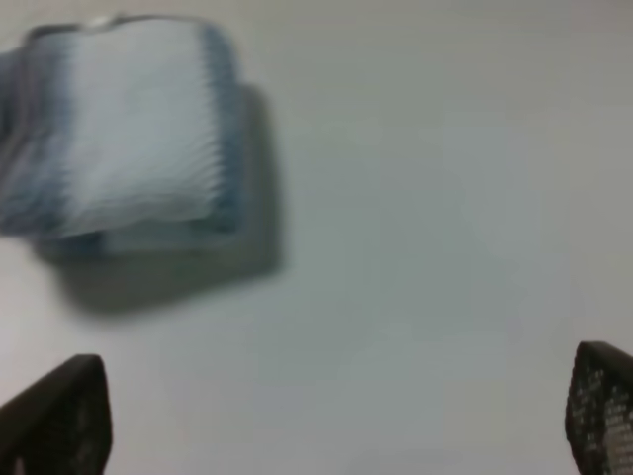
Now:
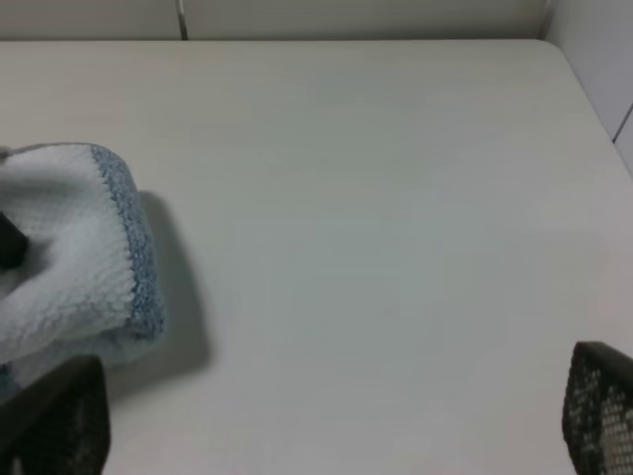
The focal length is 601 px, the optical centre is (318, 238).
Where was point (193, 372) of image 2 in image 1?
[260, 274]
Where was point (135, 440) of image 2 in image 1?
[197, 325]
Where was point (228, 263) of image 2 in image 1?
[311, 174]
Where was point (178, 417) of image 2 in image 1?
[239, 312]
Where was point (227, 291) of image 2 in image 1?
[306, 202]
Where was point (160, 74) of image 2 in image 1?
out of view
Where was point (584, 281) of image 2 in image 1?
out of view
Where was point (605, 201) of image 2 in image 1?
out of view
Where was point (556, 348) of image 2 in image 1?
out of view
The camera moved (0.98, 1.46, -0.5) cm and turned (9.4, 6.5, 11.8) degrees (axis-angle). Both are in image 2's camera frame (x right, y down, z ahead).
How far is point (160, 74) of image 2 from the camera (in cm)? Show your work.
In image 1: out of view, so can't triangulate
Depth by eye ≈ 61.5 cm
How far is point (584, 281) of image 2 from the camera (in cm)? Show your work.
In image 1: out of view, so can't triangulate
Depth by eye ≈ 45.6 cm
